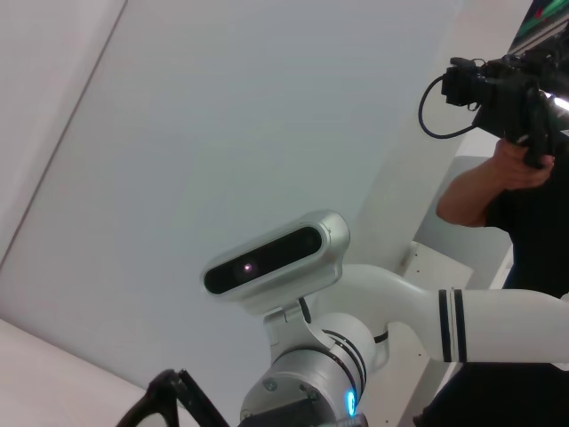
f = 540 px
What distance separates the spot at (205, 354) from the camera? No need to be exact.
27 in
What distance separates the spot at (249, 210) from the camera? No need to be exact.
27 in
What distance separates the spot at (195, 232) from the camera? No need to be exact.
27 in
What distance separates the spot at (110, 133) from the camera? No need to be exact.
27 in
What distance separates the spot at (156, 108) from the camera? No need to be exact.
27 in
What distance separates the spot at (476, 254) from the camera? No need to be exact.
65 in
